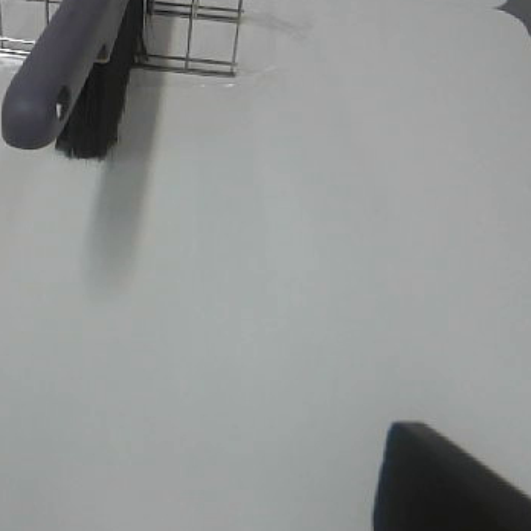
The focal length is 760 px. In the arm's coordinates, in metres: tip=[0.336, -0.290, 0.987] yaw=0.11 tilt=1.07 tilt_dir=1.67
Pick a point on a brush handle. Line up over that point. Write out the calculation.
Brush handle: pixel (80, 35)
Going straight down, the gripper lands: below the picture
Gap right in the picture ≈ -0.032 m
Gap up in the picture ≈ 0.305 m
Picture right, in the arm's axes = (cos(yaw), sin(yaw)) = (cos(0.11), sin(0.11)) = (0.994, 0.110)
Picture up, in the arm's axes = (-sin(yaw), cos(yaw)) = (-0.110, 0.994)
Move = gap right * picture right + gap up * picture up = -0.032 * (0.994, 0.110) + 0.305 * (-0.110, 0.994) = (-0.065, 0.300) m
Goal = tip + move = (0.336, -0.290) + (-0.065, 0.300) = (0.271, 0.010) m
Length of the move = sqrt((-0.065)^2 + 0.300^2) = 0.307 m
Already lined up (within 0.02 m)? 0.307 >= 0.02, so no
